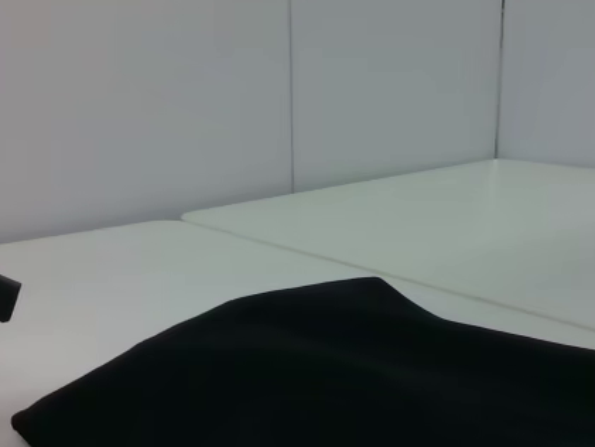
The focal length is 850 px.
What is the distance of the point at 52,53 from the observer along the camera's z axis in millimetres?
845

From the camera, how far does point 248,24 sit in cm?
98.3

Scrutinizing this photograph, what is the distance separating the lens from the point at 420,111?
119.2cm

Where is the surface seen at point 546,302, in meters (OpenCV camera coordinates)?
(0.177, 0.056, 0.607)

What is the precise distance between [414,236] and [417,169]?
403 mm

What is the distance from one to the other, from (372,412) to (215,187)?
61.4 cm

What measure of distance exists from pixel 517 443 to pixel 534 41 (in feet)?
3.130

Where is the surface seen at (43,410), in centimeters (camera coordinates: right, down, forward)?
(-12.5, 9.2, 43.1)

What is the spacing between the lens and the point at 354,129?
1.118m

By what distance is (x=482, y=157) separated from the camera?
1295mm

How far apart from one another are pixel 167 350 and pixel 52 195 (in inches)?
16.59

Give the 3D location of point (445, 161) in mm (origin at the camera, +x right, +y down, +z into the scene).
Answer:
(217, -90, 1242)

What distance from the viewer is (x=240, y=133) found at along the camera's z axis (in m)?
1.004

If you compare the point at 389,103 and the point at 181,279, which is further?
the point at 389,103

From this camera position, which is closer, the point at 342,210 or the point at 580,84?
the point at 342,210

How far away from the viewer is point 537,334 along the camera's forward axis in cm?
54.4

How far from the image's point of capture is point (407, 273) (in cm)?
69.1

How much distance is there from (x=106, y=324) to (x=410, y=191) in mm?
563

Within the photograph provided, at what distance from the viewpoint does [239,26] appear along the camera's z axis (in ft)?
3.205

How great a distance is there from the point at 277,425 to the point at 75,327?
0.728ft

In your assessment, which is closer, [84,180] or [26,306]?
[26,306]

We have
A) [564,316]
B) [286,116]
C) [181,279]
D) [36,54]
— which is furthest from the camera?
[286,116]

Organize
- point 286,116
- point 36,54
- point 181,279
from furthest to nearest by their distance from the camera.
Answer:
point 286,116, point 36,54, point 181,279
